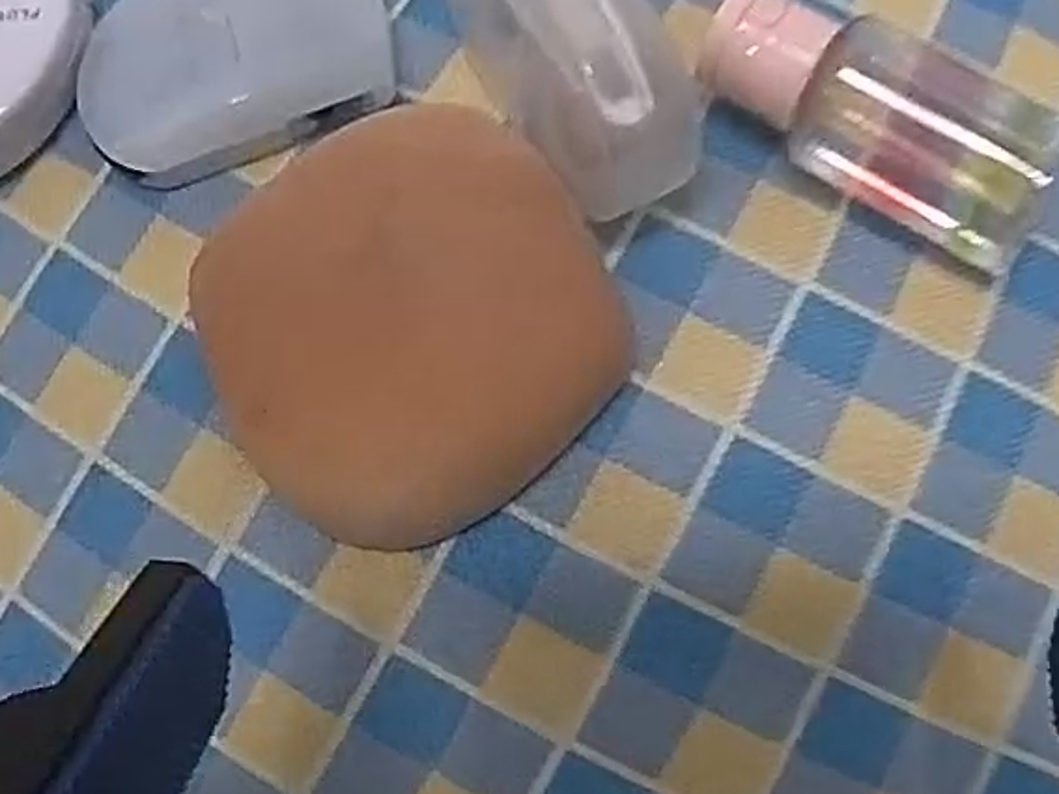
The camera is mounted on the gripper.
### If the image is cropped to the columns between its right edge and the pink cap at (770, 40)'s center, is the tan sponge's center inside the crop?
No

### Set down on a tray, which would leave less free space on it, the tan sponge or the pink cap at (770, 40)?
The tan sponge

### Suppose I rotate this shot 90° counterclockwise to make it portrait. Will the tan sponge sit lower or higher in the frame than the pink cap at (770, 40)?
Lower

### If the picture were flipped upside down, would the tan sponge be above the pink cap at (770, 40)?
Yes

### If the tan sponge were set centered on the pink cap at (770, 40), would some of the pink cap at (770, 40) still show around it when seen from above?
No

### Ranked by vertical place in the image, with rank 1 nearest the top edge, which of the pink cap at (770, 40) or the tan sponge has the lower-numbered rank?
The pink cap

